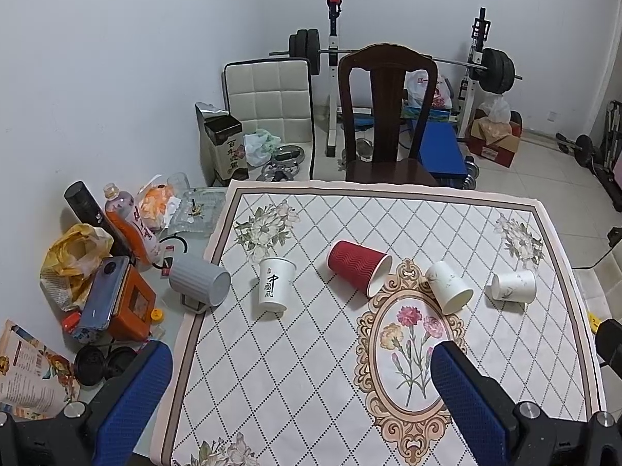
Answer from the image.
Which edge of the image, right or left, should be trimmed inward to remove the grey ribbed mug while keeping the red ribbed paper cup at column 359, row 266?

Left

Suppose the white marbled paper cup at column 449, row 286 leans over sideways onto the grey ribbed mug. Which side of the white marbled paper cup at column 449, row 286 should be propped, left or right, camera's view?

Left

